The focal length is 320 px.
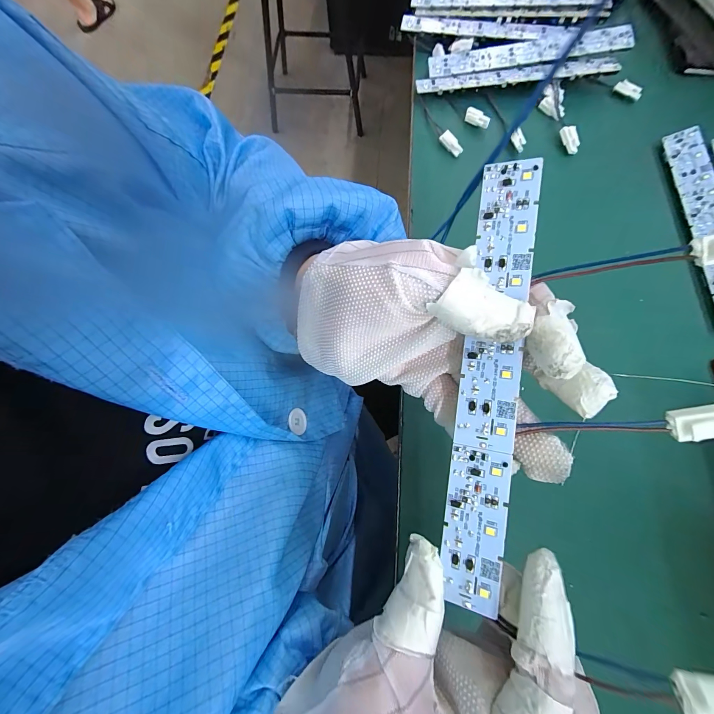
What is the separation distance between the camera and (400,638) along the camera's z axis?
0.125m

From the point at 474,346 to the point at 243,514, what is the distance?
15.8cm

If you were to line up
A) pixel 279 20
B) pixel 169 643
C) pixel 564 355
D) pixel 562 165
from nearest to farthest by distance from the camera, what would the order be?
1. pixel 564 355
2. pixel 169 643
3. pixel 562 165
4. pixel 279 20

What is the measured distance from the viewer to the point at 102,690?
129 millimetres

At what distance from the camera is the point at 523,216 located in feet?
0.463

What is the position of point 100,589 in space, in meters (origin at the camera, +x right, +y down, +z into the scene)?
(-0.099, 0.089, 0.123)

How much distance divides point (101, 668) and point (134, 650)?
12 millimetres

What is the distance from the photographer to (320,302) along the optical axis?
0.545ft

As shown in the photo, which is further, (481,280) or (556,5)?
(556,5)

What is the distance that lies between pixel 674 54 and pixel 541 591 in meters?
0.542

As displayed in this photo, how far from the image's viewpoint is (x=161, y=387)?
14.8 centimetres

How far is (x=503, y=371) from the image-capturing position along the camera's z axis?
0.451ft

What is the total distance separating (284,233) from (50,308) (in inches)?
4.24

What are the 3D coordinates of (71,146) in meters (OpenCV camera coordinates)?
(-0.129, -0.095, 0.145)

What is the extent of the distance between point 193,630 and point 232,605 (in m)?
0.018

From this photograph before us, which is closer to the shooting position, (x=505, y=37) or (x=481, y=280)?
(x=481, y=280)

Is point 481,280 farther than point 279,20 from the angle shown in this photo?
No

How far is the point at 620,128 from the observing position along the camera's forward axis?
32.8cm

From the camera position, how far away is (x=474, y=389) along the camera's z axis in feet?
0.464

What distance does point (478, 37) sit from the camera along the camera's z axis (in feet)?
1.107

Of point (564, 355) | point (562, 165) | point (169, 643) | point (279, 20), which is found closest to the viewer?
point (564, 355)

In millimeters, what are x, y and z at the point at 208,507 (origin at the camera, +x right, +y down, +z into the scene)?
(-82, 83, 178)

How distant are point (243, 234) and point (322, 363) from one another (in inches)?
3.32
